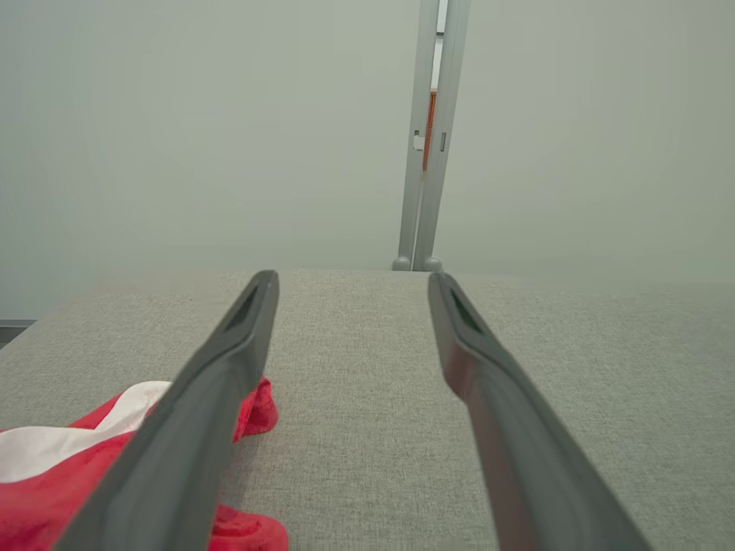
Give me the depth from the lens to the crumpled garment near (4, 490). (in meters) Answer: 0.151 m
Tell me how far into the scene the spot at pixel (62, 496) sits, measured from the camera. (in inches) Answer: 6.1 in
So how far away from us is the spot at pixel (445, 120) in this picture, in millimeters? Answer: 700 mm
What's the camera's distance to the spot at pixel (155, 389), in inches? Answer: 9.4 in
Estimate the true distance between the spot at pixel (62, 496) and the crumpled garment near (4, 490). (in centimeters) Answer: 2.6 cm
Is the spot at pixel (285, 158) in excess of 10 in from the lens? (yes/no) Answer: Yes
